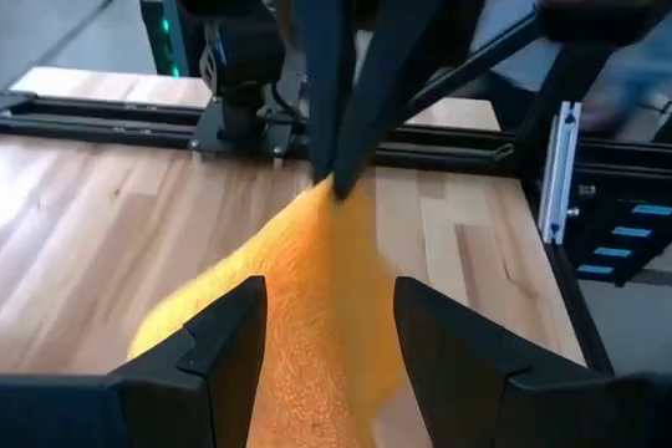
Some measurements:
How much distance separates the camera from the drawn-up peak at [334, 204]? Use a full sentence.
In camera coordinates, the drawn-up peak at [334, 204] has a depth of 0.131 m.
